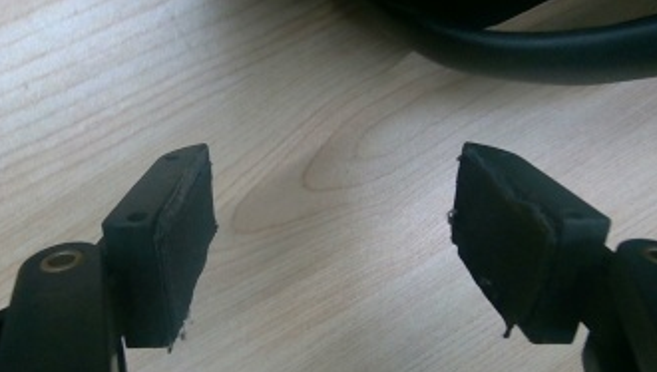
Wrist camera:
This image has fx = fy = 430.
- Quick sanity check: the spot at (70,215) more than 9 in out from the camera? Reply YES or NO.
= NO
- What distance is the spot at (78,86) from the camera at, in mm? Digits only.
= 148
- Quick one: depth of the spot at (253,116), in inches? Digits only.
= 6.1
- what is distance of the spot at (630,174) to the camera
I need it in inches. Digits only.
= 6.8
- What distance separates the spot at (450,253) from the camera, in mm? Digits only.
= 164
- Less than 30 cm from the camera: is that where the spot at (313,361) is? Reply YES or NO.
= YES
